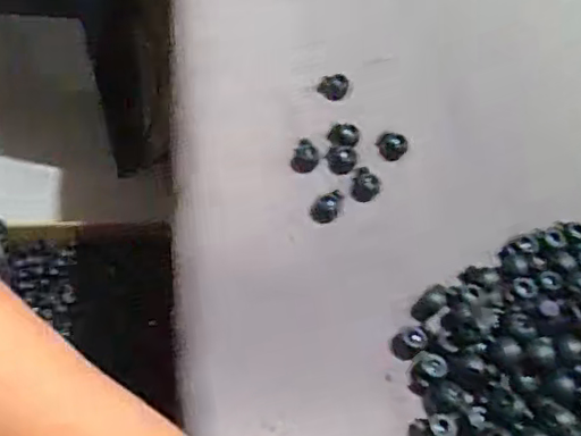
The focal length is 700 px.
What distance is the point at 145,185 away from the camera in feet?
3.609

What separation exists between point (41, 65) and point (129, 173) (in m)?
0.225

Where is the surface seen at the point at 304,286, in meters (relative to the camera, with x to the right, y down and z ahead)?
(0.008, 0.037, 0.380)

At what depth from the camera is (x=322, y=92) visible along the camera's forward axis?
0.459m

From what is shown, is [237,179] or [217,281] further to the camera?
[237,179]

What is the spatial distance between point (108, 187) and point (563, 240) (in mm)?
822

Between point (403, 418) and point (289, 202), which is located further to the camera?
point (289, 202)

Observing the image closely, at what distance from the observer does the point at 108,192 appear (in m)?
1.101

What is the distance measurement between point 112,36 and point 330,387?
679mm

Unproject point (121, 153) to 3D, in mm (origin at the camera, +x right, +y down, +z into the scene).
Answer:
(-258, -98, 1057)

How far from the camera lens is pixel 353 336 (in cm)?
36.6

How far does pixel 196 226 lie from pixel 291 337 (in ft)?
0.270

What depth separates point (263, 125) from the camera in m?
0.440

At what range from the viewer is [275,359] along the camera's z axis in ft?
1.170

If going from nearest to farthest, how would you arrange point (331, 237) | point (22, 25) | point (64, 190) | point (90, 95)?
point (331, 237) < point (22, 25) < point (90, 95) < point (64, 190)

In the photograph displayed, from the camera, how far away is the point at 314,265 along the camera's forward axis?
0.388 meters

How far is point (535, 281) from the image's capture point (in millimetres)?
391

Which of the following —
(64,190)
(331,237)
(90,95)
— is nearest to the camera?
(331,237)

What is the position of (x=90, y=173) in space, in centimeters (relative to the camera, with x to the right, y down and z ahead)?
(-31.2, -7.0, 107.1)

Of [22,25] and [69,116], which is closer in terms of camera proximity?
[22,25]

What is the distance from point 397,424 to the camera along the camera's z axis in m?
0.346

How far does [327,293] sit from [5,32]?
67.9 cm

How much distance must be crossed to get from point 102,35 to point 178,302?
0.623m
